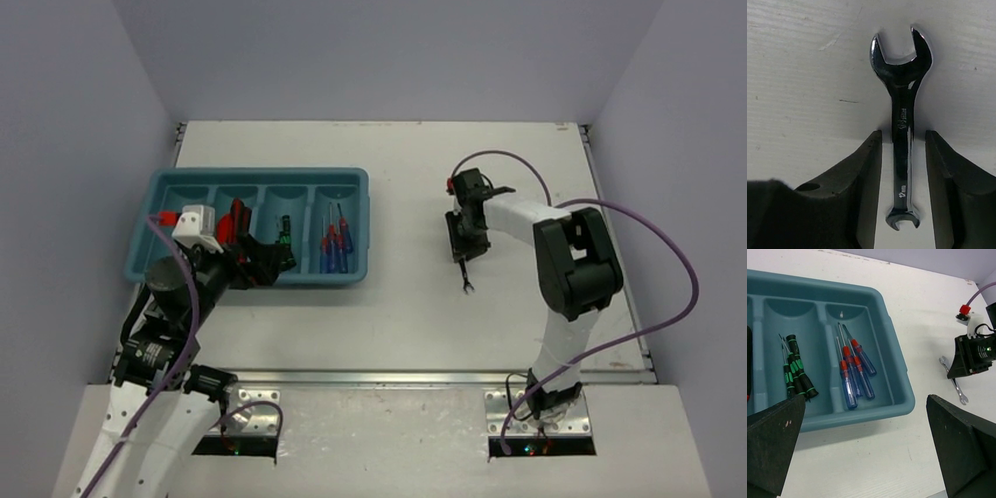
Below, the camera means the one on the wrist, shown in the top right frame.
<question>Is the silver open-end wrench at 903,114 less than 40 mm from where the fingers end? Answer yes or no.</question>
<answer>Yes.</answer>
